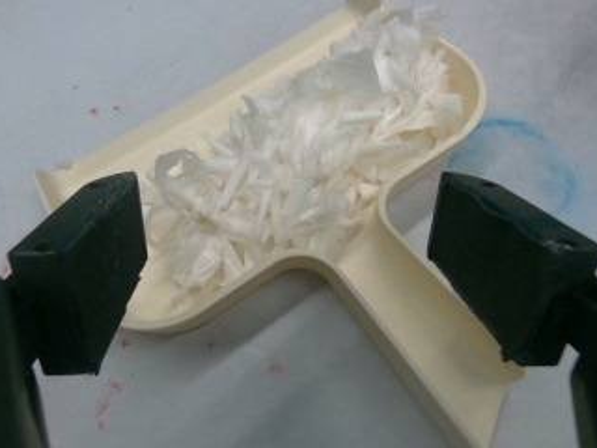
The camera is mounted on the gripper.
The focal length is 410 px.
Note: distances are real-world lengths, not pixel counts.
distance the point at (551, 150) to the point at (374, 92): 0.076 metres
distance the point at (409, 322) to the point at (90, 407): 0.115 metres
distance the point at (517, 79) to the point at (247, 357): 0.166 metres
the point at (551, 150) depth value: 0.169 metres
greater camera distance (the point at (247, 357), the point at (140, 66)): the point at (140, 66)
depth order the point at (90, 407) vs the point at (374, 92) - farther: the point at (374, 92)
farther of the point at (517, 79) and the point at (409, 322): the point at (517, 79)
